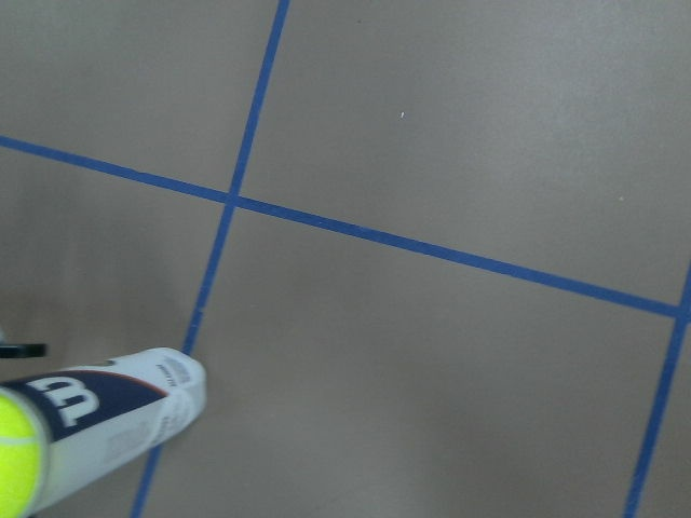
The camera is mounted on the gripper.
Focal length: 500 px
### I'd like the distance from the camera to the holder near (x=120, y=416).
Roughly 31.3 centimeters from the viewpoint.

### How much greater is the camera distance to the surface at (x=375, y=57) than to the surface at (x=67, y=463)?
Estimated 18.4 centimeters.

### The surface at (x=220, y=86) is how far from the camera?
The surface at (x=220, y=86) sits about 46.8 centimeters away.

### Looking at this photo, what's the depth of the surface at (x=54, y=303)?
47.4 centimeters, roughly.

